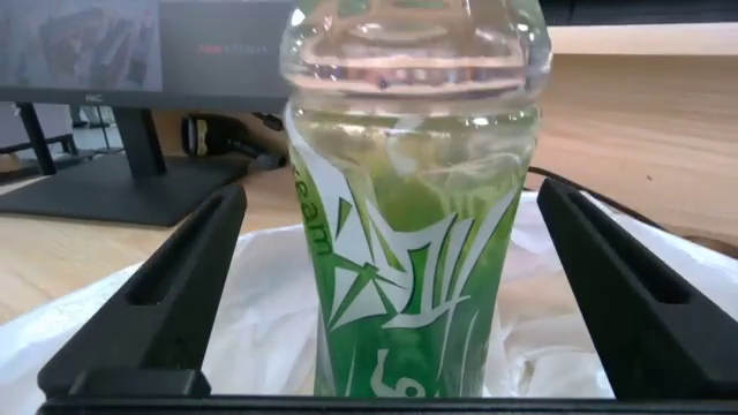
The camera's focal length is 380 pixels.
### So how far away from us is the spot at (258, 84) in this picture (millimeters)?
358 millimeters

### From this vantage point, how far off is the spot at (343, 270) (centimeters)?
8.7 centimeters

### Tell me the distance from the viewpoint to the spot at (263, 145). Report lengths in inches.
21.1 inches

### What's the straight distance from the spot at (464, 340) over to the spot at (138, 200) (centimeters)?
40.5 centimeters

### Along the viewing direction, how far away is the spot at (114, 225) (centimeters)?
37.1 centimeters

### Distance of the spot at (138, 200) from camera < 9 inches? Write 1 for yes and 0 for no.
0

